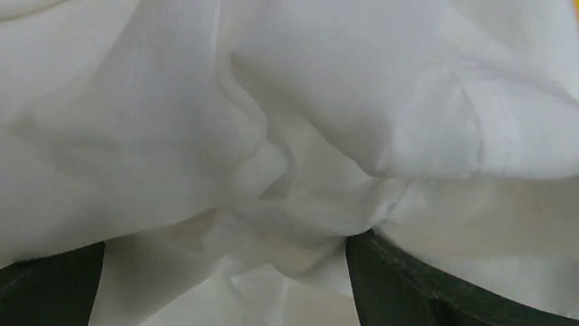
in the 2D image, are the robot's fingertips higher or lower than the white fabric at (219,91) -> lower
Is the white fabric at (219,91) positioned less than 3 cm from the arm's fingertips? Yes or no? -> no
